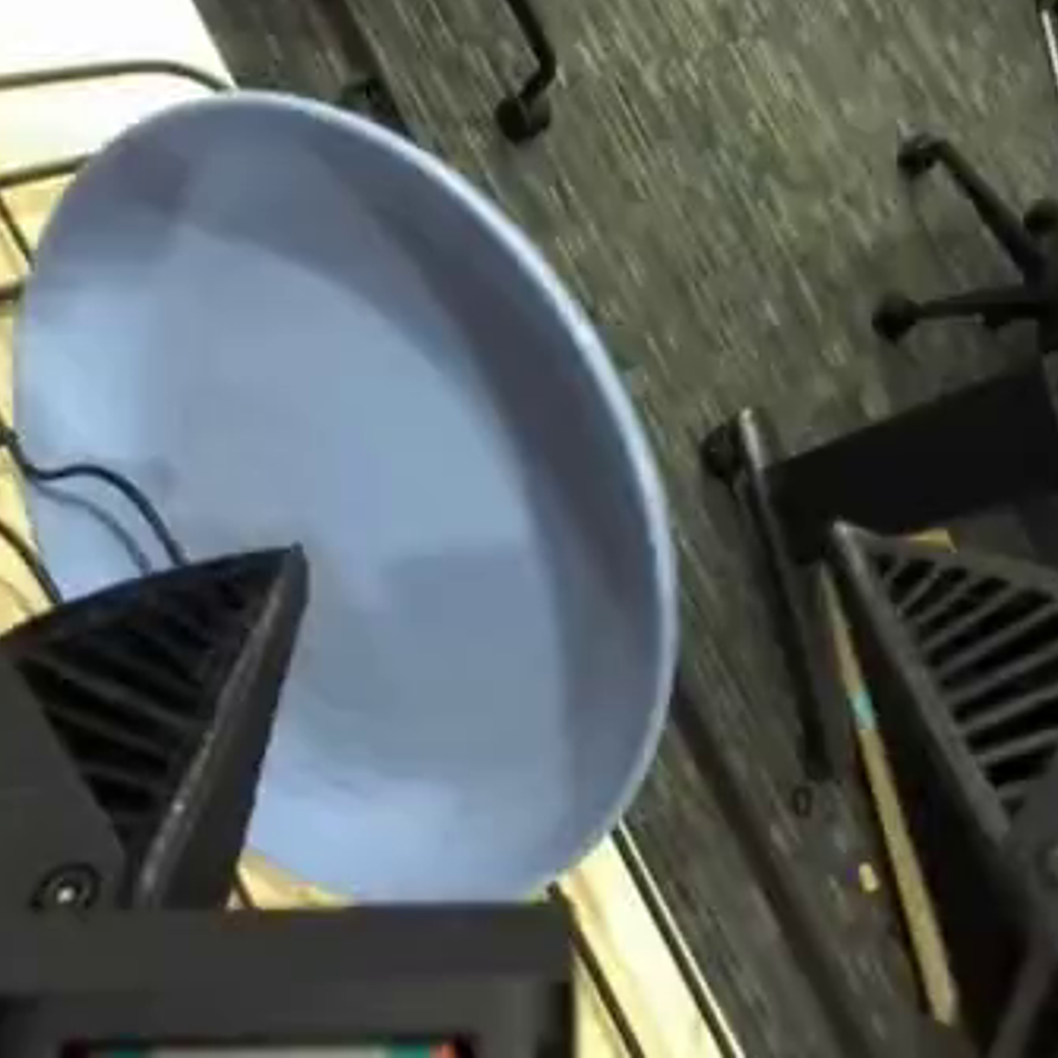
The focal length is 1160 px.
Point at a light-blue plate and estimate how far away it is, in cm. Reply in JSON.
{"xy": [307, 345], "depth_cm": 22.7}
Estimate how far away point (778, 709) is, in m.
1.665
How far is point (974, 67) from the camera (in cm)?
256.6
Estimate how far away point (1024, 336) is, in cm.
236.8
